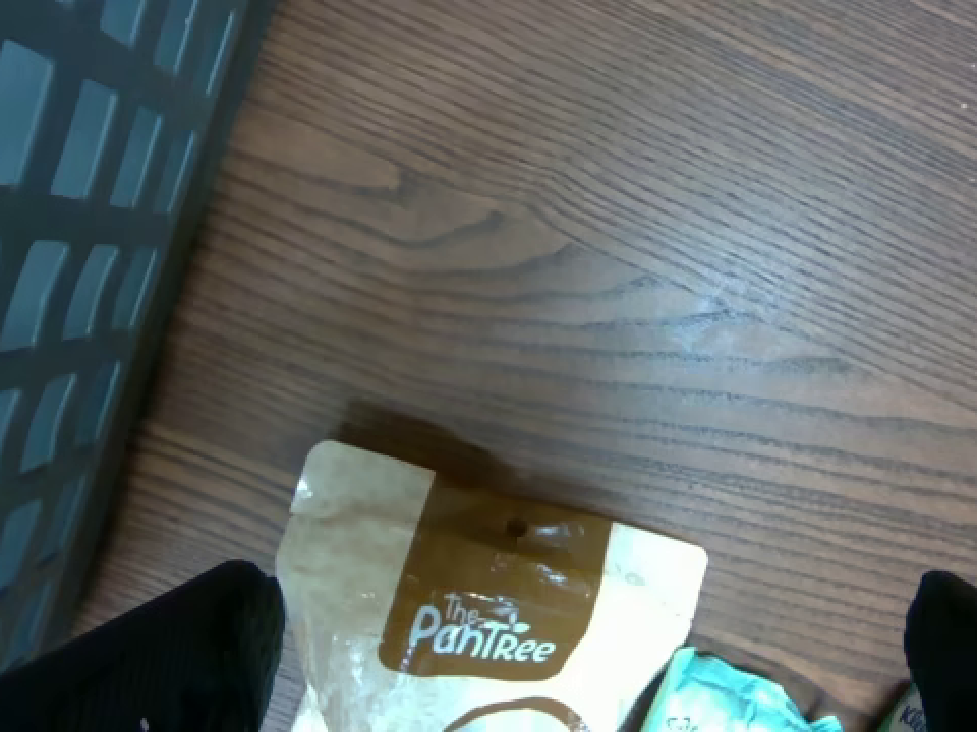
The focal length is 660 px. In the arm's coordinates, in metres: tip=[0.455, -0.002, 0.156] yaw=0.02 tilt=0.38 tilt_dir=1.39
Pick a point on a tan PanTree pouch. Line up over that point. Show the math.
Tan PanTree pouch: pixel (491, 608)
Where the gripper would land: (551, 421)
Error right in the picture ≈ -0.021 m
Error up in the picture ≈ -0.061 m
Picture right, in the arm's axes = (cos(yaw), sin(yaw)) = (cos(0.02), sin(0.02)) = (1.000, 0.020)
Picture up, in the arm's axes = (-sin(yaw), cos(yaw)) = (-0.020, 1.000)
Move = error right * picture right + error up * picture up = -0.021 * (1.000, 0.020) + (-0.061) * (-0.020, 1.000) = (-0.020, -0.061) m
Goal = tip + move = (0.455, -0.002) + (-0.020, -0.061) = (0.435, -0.063) m
Distance to move = sqrt((-0.020)^2 + (-0.061)^2) = 0.064 m
Lined up to begin with (within 0.02 m)? 0.064 >= 0.02, so no
